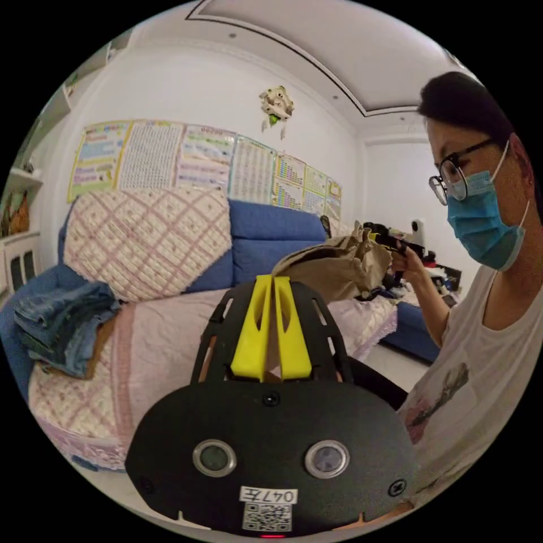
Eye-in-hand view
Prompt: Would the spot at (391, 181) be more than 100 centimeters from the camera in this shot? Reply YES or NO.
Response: YES

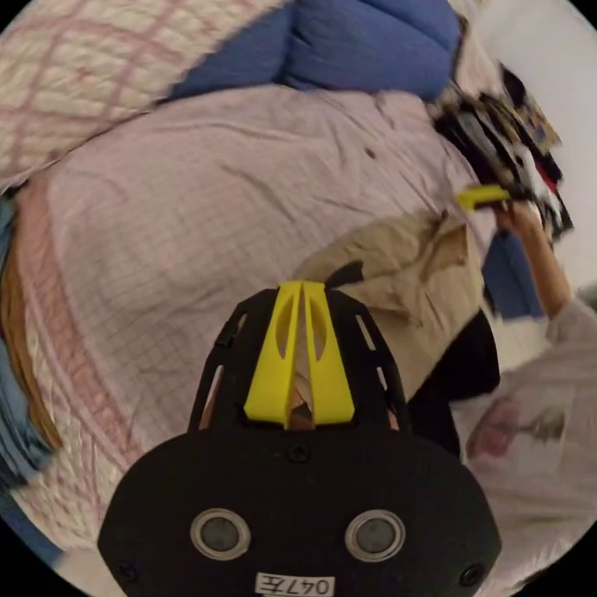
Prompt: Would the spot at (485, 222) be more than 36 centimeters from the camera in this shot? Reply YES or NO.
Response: YES

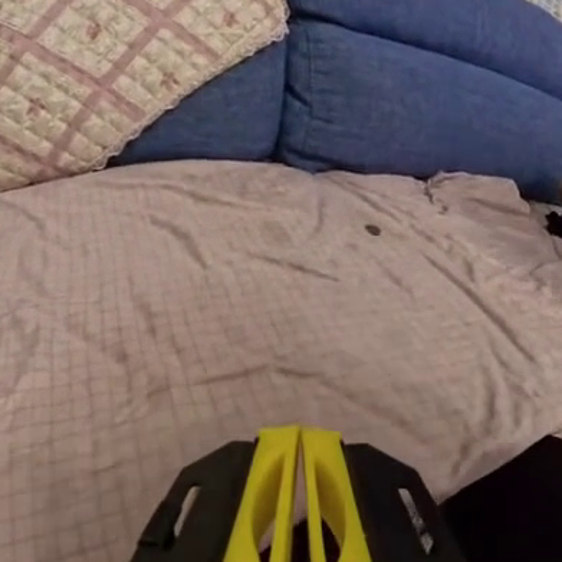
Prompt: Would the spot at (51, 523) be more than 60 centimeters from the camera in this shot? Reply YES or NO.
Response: NO

